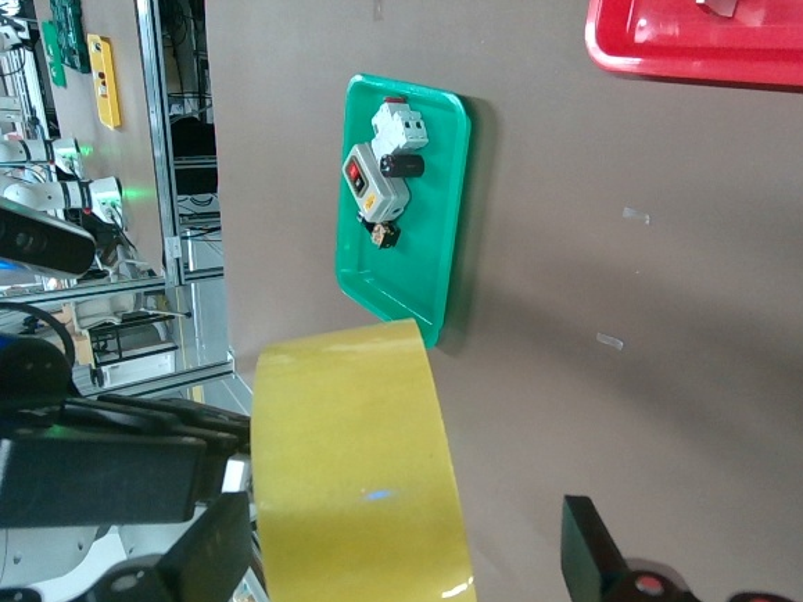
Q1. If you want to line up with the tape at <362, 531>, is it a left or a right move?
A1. Left.

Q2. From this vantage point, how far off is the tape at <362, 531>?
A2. 15.0 centimeters.

